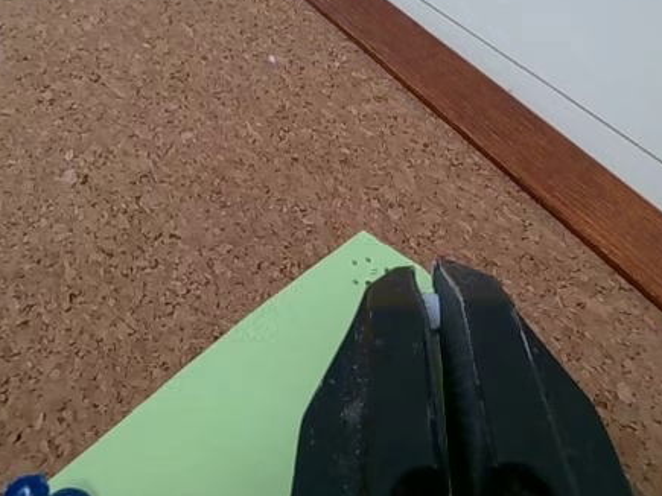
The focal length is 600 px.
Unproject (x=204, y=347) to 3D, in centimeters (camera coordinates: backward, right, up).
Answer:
(-11.0, -2.2, -1.8)

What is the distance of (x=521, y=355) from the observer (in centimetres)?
7.1

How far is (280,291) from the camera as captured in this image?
11.6cm

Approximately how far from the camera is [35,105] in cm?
14.9

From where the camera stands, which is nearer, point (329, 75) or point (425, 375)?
point (425, 375)

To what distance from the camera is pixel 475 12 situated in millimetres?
185

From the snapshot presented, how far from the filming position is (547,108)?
0.518ft

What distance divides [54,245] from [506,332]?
0.304 feet

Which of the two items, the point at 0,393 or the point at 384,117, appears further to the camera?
the point at 384,117

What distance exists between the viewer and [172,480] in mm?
97

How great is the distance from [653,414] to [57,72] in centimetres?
15.6

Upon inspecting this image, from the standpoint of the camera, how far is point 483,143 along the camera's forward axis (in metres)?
0.135

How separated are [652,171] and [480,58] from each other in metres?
0.058

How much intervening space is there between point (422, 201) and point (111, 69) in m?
0.089

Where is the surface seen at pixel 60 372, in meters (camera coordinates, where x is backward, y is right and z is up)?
(-0.109, -0.047, -0.022)

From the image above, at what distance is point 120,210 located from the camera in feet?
0.422

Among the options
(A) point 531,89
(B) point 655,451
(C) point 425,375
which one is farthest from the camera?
(A) point 531,89

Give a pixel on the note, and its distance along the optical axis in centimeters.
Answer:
(225,457), 9.8 centimeters
